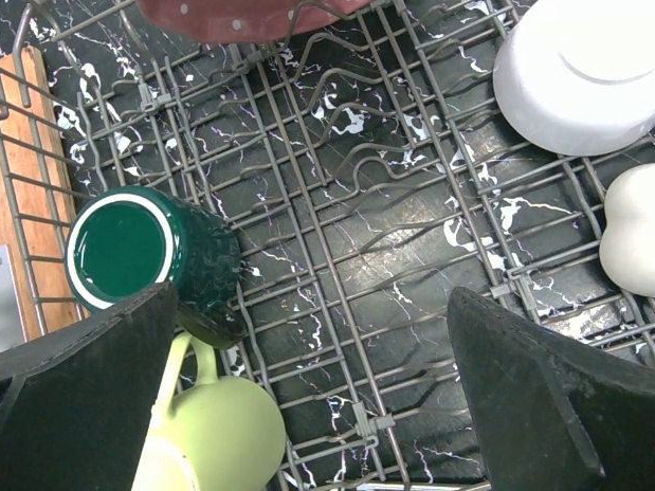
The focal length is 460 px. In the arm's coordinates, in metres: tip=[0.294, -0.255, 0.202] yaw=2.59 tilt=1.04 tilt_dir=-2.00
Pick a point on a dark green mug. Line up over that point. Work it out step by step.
Dark green mug: at (146, 239)
Going straight down, the gripper lands at: (364, 303)
Offset right in the image: about -0.117 m
Offset up in the image: about 0.035 m
Image right, in the arm's axes = (cos(yaw), sin(yaw)) = (cos(2.59), sin(2.59)) = (-0.852, 0.524)
Image up, in the arm's axes = (-sin(yaw), cos(yaw)) = (-0.524, -0.852)
Move = offset right * image right + offset up * image up = -0.117 * (-0.852, 0.524) + 0.035 * (-0.524, -0.852) = (0.081, -0.091) m
Target = tip + move = (0.294, -0.255) + (0.081, -0.091) = (0.375, -0.346) m
Length of the move = sqrt(0.081^2 + (-0.091)^2) = 0.122 m
Lined up before the move (within 0.02 m)? 0.122 >= 0.02, so no
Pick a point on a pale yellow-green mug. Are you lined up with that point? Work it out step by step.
Pale yellow-green mug: at (215, 440)
Going straight down, the gripper lands at: (364, 303)
Offset right in the image: about -0.075 m
Offset up in the image: about -0.075 m
Image right, in the arm's axes = (cos(yaw), sin(yaw)) = (cos(2.59), sin(2.59)) = (-0.852, 0.524)
Image up, in the arm's axes = (-sin(yaw), cos(yaw)) = (-0.524, -0.852)
Move = offset right * image right + offset up * image up = -0.075 * (-0.852, 0.524) + (-0.075) * (-0.524, -0.852) = (0.103, 0.025) m
Target = tip + move = (0.294, -0.255) + (0.103, 0.025) = (0.397, -0.230) m
Length of the move = sqrt(0.103^2 + 0.025^2) = 0.106 m
Lined up (within 0.02 m)? 0.106 >= 0.02, so no
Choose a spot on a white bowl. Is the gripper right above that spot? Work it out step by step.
White bowl: at (592, 62)
Going straight down, the gripper lands at: (364, 303)
Offset right in the image: about 0.136 m
Offset up in the image: about 0.133 m
Image right, in the arm's axes = (cos(yaw), sin(yaw)) = (cos(2.59), sin(2.59)) = (-0.852, 0.524)
Image up, in the arm's axes = (-sin(yaw), cos(yaw)) = (-0.524, -0.852)
Move = offset right * image right + offset up * image up = 0.136 * (-0.852, 0.524) + 0.133 * (-0.524, -0.852) = (-0.186, -0.042) m
Target = tip + move = (0.294, -0.255) + (-0.186, -0.042) = (0.108, -0.297) m
Length of the move = sqrt((-0.186)^2 + (-0.042)^2) = 0.191 m
Lined up (within 0.02 m)? 0.191 >= 0.02, so no
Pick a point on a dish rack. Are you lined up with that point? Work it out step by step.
Dish rack: at (330, 133)
Going straight down, the gripper lands at: (364, 303)
Offset right in the image: about -0.024 m
Offset up in the image: about 0.127 m
Image right, in the arm's axes = (cos(yaw), sin(yaw)) = (cos(2.59), sin(2.59)) = (-0.852, 0.524)
Image up, in the arm's axes = (-sin(yaw), cos(yaw)) = (-0.524, -0.852)
Move = offset right * image right + offset up * image up = -0.024 * (-0.852, 0.524) + 0.127 * (-0.524, -0.852) = (-0.046, -0.121) m
Target = tip + move = (0.294, -0.255) + (-0.046, -0.121) = (0.248, -0.376) m
Length of the move = sqrt((-0.046)^2 + (-0.121)^2) = 0.129 m
Lined up (within 0.02 m)? 0.129 >= 0.02, so no
